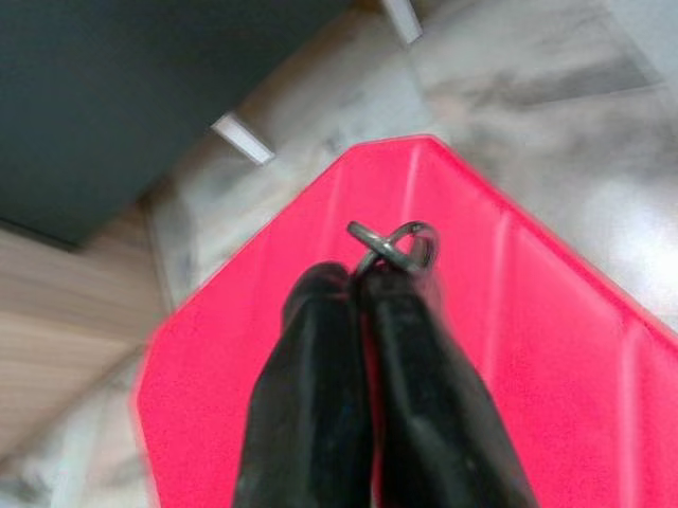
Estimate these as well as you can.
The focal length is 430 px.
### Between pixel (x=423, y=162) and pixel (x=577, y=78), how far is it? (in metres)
Close to 0.602 m.

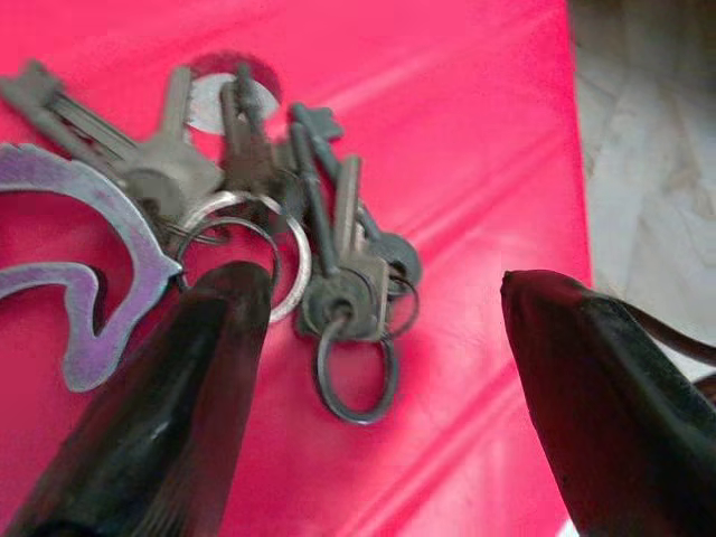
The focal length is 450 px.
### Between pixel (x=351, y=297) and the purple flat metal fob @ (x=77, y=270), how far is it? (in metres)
Close to 0.060 m.

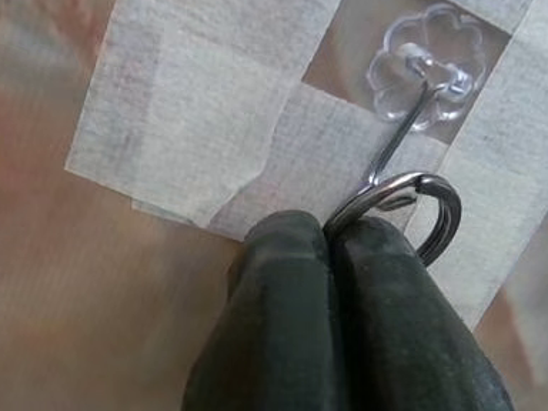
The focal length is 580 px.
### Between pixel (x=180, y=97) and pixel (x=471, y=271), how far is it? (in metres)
Close to 0.077 m.

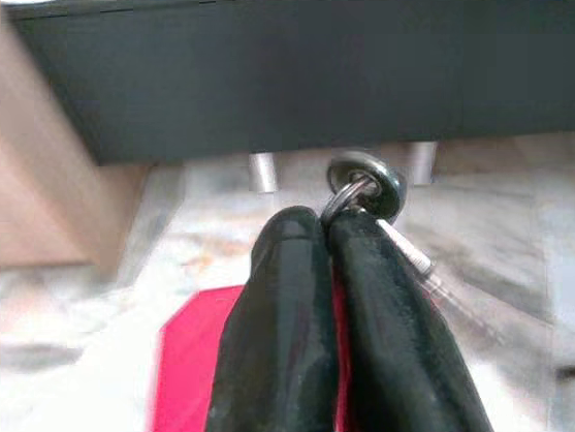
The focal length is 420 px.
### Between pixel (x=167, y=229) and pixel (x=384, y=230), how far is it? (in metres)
Close to 1.062 m.

